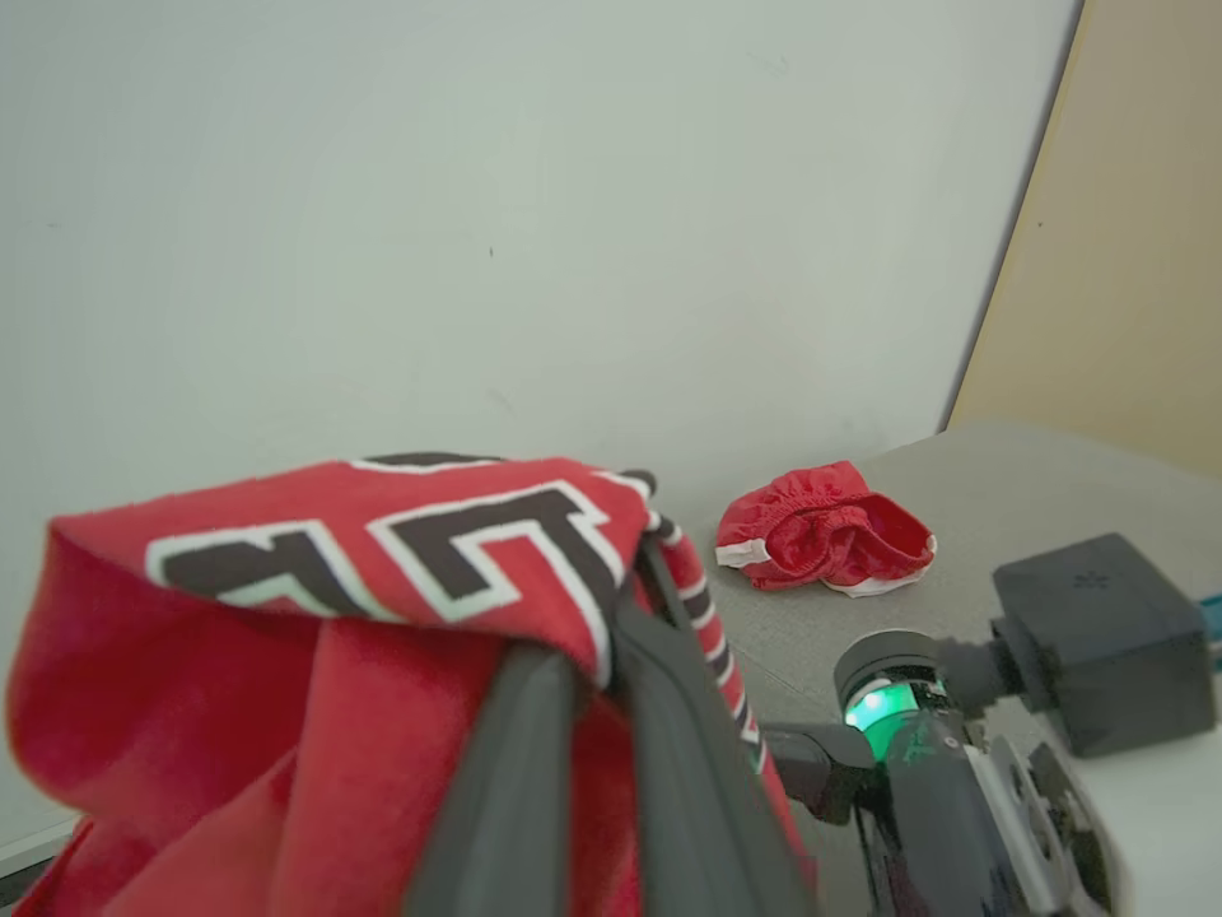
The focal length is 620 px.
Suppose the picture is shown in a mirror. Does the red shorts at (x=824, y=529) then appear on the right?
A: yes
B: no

B

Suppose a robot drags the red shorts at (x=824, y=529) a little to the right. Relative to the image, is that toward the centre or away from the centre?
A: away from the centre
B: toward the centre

A

